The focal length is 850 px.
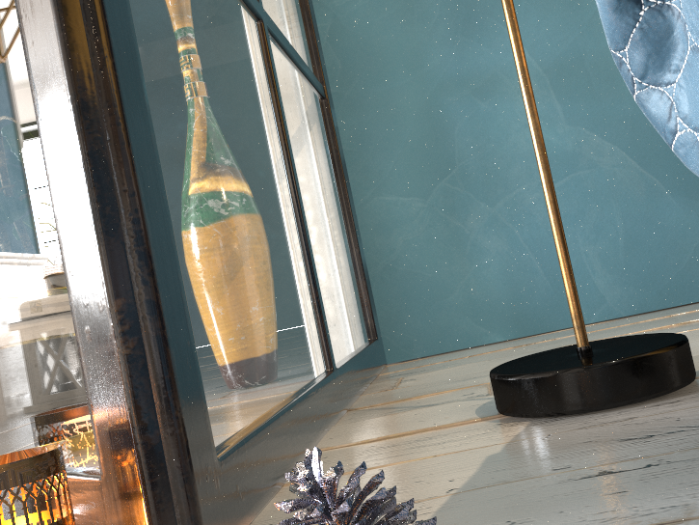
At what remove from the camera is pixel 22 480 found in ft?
2.02

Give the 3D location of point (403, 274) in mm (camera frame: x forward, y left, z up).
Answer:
(1974, -125, -28)

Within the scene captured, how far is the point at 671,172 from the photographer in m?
1.89

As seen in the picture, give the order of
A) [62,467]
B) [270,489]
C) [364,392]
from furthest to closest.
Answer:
[364,392] → [270,489] → [62,467]

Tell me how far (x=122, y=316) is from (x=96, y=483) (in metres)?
0.15

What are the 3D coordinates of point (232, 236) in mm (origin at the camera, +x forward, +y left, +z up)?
(907, 123, 27)

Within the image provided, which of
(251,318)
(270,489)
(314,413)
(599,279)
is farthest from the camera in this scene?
(599,279)

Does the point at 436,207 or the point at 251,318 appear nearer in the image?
the point at 251,318

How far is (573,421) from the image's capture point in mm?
880

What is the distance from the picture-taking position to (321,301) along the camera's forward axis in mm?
1324

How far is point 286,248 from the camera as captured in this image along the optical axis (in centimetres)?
117

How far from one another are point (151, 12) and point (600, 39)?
1388 millimetres

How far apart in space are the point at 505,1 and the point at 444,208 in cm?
97

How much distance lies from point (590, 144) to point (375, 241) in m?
0.54

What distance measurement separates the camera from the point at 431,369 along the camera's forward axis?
5.58 ft

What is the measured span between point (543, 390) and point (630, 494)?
327mm

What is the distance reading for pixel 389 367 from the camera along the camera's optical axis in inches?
76.1

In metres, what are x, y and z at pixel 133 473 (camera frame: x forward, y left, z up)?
(0.62, 0.15, -0.15)

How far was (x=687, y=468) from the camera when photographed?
62cm

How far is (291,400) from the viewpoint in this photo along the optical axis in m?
1.00

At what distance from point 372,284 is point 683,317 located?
2.25 feet

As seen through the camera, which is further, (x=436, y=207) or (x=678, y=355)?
(x=436, y=207)

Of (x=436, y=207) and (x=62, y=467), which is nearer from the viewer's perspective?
(x=62, y=467)
